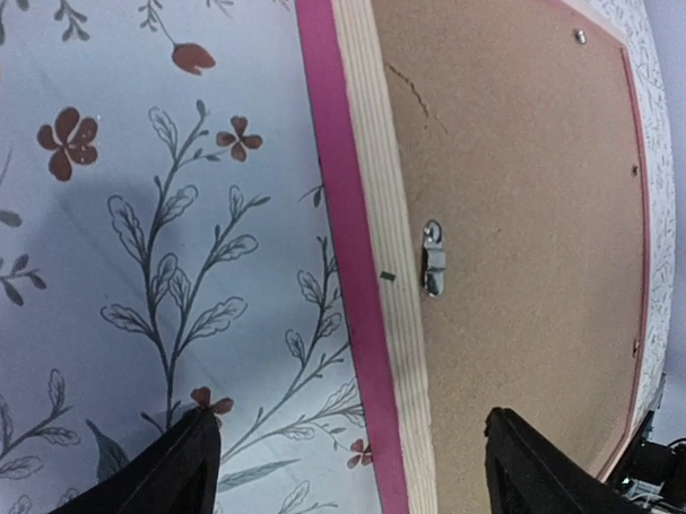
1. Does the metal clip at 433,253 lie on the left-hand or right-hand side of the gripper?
right
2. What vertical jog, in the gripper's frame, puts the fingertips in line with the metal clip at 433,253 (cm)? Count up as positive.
2.9
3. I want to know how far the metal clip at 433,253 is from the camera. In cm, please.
12.3
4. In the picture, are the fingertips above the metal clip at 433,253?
no
